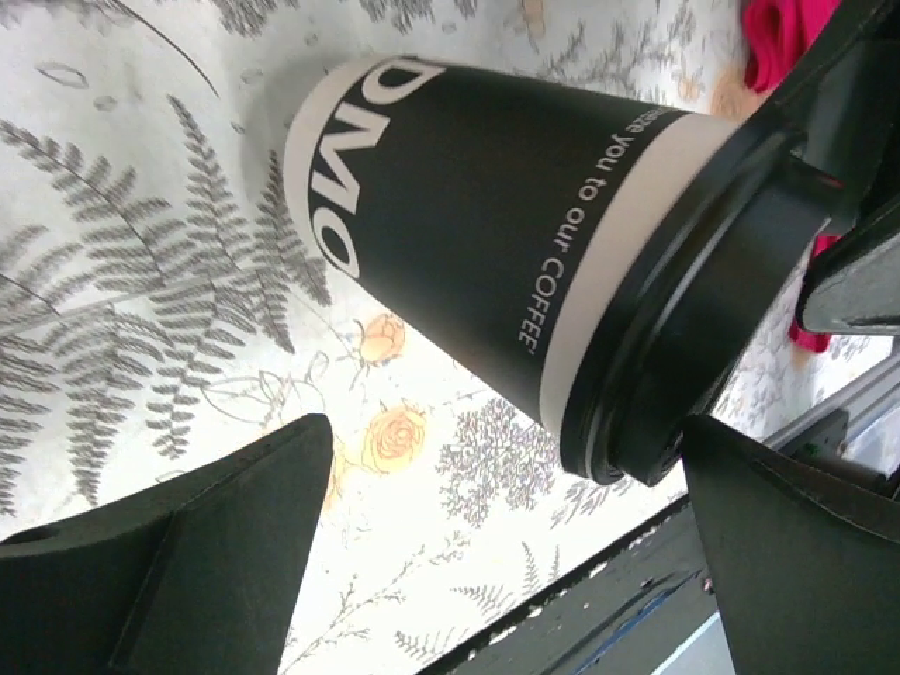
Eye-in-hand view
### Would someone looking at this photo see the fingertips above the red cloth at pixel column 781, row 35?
no

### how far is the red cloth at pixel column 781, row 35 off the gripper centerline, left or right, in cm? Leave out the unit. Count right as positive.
+13.9

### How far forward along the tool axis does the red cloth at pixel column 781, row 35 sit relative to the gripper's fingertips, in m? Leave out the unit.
0.242

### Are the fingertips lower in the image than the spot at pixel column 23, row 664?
no

